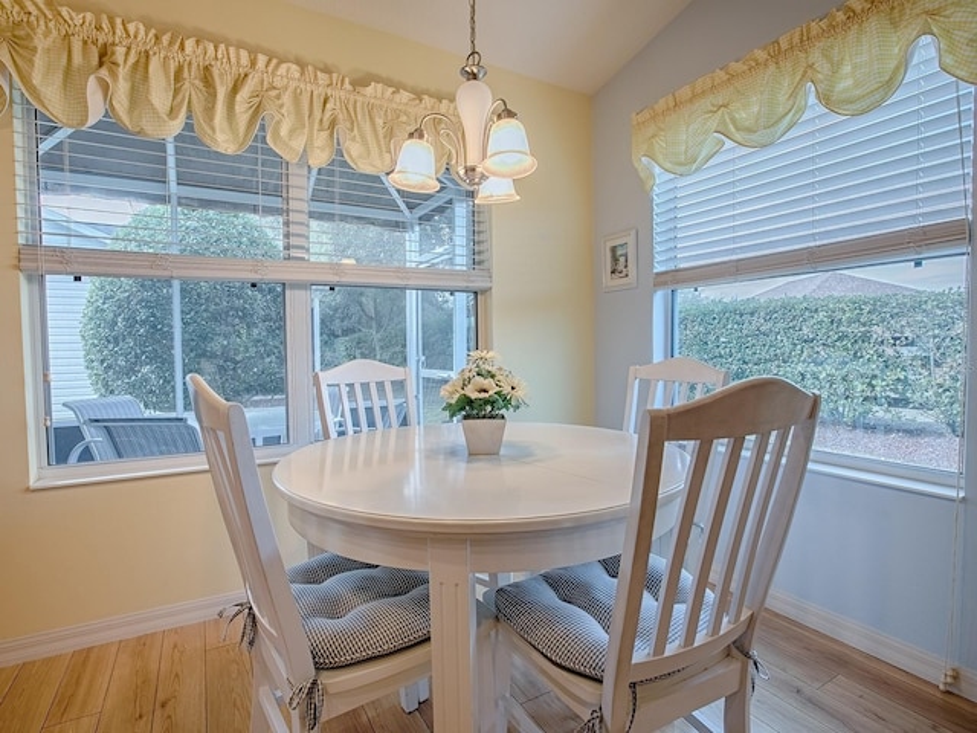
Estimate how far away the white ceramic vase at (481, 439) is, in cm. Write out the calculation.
Edges: (461, 422), (506, 422)
True size: about 13.2 cm
Apparent size = 506 - 461 = 45 px
Focal length: about 510 px
Distance from the camera = focal length * true size / apparent size = 510 * 13.2 / 45 = 149.6 cm
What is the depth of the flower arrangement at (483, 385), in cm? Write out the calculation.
Edges: (439, 390), (524, 390)
True size: about 24.4 cm
Apparent size = 524 - 439 = 85 px
Distance from the camera = focal length * true size / apparent size = 510 * 24.4 / 85 = 146.4 cm
